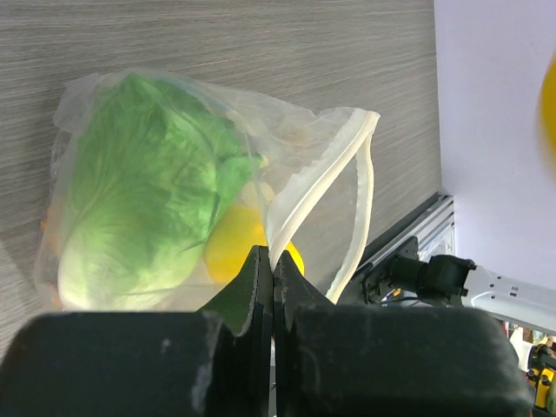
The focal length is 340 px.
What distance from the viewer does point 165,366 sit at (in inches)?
1.21

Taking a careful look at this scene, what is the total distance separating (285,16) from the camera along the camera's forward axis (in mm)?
426

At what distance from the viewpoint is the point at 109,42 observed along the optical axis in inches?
11.63

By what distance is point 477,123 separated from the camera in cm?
74.3

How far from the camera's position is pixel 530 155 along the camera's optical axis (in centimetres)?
70.1

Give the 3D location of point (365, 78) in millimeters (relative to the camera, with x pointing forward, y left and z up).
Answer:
(554, -141, 215)

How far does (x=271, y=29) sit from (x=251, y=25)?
0.101ft

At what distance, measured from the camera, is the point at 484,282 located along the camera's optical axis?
1.762ft

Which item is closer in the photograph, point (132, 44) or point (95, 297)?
point (95, 297)

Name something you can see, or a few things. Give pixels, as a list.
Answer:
- zip-top bag (334,166)

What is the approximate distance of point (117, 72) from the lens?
30.2 centimetres

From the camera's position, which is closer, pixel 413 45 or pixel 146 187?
pixel 146 187

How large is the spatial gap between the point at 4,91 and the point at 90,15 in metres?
0.094

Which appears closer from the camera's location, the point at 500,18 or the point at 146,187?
the point at 146,187

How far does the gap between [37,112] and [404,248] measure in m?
0.637

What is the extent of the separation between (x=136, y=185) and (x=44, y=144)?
0.355ft

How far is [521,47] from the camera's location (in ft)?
2.095

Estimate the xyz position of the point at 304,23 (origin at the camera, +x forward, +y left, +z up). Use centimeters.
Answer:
(44.9, -3.4, 24.7)
